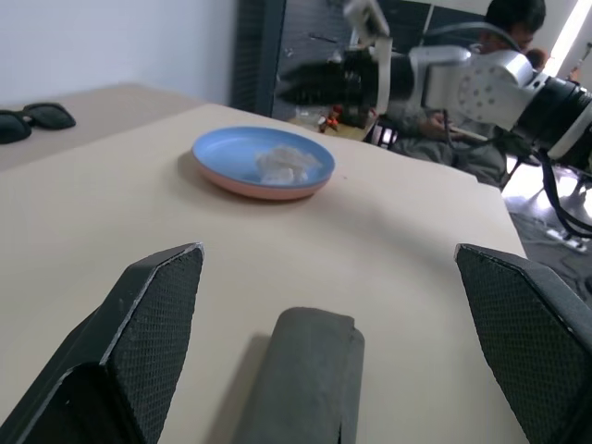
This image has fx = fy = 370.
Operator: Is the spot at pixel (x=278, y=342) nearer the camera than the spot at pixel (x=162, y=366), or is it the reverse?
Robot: the spot at pixel (x=162, y=366)
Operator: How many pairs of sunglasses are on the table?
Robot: There is one pair of sunglasses.
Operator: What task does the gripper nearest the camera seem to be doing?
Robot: Reaching to grasp a grey case
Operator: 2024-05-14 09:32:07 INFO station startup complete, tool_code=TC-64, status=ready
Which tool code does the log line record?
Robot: The tool code recorded is TC-64.
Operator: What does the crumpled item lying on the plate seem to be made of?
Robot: Clear plastic
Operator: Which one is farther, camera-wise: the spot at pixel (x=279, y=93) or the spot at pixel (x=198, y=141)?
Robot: the spot at pixel (x=198, y=141)
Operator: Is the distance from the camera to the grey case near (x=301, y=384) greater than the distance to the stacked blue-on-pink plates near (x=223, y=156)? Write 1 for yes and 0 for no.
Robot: 0
